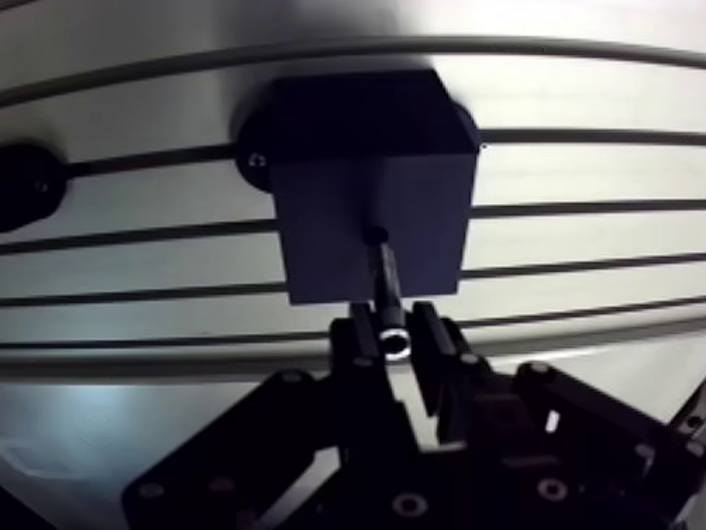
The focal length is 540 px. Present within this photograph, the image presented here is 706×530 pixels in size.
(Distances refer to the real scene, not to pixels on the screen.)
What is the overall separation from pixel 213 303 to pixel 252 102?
0.145 meters

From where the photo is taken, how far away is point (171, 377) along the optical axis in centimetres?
37.6

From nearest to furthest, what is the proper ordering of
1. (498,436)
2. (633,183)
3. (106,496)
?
1. (498,436)
2. (633,183)
3. (106,496)

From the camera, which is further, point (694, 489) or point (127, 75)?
point (127, 75)

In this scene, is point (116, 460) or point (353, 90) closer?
point (353, 90)

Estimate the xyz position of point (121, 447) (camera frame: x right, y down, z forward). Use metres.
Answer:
(-0.212, 0.171, 0.450)

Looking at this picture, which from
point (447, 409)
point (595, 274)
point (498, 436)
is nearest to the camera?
point (498, 436)

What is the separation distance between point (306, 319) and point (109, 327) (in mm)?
138

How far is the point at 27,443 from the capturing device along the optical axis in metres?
0.446

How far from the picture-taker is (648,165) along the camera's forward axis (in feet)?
0.923

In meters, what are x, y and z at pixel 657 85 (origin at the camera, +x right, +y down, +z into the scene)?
(0.164, -0.094, 0.243)

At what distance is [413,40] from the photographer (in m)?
0.229

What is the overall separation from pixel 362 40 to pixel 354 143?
0.066 metres

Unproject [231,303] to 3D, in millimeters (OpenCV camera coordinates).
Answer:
(-77, 25, 338)

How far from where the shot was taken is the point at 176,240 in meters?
0.296

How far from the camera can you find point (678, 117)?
0.257 m

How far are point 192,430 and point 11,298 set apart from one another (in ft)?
0.622

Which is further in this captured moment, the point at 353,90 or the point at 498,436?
the point at 353,90

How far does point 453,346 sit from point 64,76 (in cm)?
21.5

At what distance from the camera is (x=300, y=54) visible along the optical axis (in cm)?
23.0

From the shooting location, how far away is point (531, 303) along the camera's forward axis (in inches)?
14.16

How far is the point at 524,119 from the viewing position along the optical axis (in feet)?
0.840
